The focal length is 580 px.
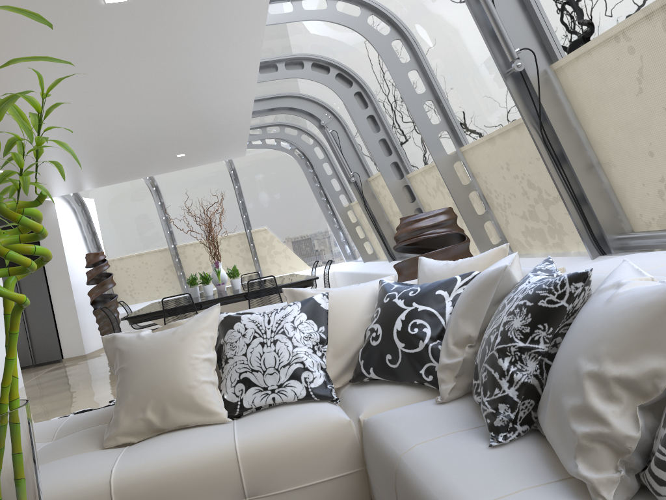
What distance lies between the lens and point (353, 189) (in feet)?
26.4

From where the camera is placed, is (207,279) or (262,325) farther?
(207,279)

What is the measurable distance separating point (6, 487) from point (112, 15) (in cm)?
348

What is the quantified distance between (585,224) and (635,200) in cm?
32

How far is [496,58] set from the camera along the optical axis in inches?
138

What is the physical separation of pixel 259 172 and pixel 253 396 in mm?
8956

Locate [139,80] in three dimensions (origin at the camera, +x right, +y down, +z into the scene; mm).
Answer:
(-1723, -1509, 5137)

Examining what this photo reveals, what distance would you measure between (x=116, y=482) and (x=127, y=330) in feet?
32.6

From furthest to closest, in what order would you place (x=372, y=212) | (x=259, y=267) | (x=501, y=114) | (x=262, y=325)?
(x=259, y=267), (x=372, y=212), (x=501, y=114), (x=262, y=325)

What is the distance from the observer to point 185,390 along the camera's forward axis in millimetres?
2447

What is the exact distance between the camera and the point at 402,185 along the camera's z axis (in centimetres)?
658

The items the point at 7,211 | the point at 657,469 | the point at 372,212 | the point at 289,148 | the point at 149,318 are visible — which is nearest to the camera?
the point at 7,211

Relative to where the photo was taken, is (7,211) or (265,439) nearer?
(7,211)

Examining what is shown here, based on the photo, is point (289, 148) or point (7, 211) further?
point (289, 148)

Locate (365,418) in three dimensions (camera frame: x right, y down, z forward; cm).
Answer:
(12, 65, 221)

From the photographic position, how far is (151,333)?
2685 mm

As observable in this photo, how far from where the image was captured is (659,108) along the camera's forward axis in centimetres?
287

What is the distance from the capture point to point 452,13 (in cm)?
425

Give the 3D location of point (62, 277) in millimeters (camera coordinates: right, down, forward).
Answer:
(-4914, 490, 10463)

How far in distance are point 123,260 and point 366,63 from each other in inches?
296

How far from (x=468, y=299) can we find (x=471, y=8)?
2.16 meters

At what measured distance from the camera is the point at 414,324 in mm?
2433

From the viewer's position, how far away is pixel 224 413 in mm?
2449
